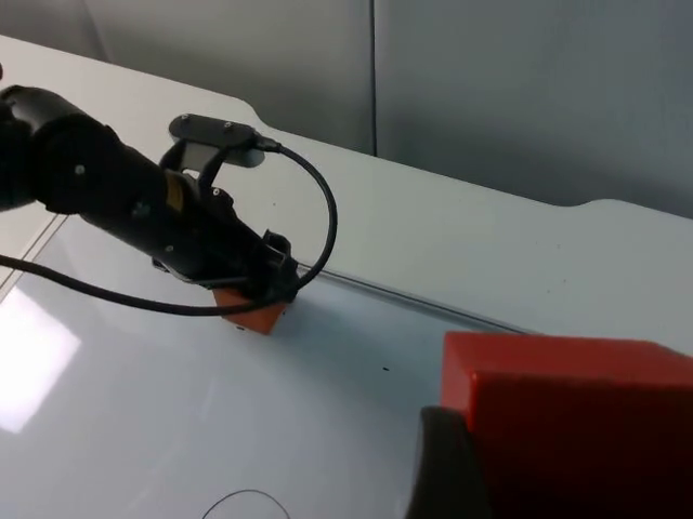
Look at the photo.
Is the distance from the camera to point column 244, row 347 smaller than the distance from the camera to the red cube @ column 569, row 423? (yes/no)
no
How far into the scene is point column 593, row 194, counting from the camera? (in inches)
approximately 28.4 in
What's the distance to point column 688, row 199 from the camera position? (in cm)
approximately 67.8 cm
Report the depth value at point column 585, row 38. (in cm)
approximately 57.9 cm
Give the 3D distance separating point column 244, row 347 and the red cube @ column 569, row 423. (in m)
approximately 0.501 m
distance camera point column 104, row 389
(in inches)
approximately 22.5 in
